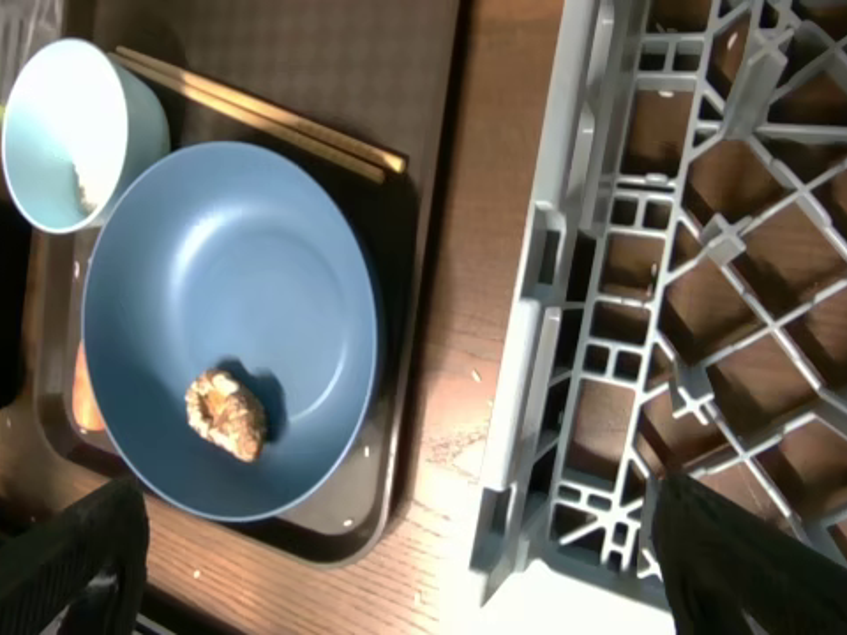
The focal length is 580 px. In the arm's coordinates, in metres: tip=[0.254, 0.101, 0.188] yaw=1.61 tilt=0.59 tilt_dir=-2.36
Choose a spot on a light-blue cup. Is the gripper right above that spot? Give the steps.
Light-blue cup: pixel (83, 117)
Spot straight below the gripper: (553, 404)
Error right in the picture ≈ -0.333 m
Error up in the picture ≈ 0.170 m
Picture right, in the arm's axes = (cos(yaw), sin(yaw)) = (cos(1.61), sin(1.61)) = (-0.039, 0.999)
Picture up, in the arm's axes = (-sin(yaw), cos(yaw)) = (-0.999, -0.039)
Move = error right × picture right + error up × picture up = -0.333 × (-0.039, 0.999) + 0.170 × (-0.999, -0.039) = (-0.157, -0.339) m
New position = tip + move = (0.254, 0.101) + (-0.157, -0.339) = (0.097, -0.238) m
Length of the move = √((-0.157)² + (-0.339)²) = 0.374 m
Lined up (within 0.02 m)? 0.374 ≥ 0.02, so no
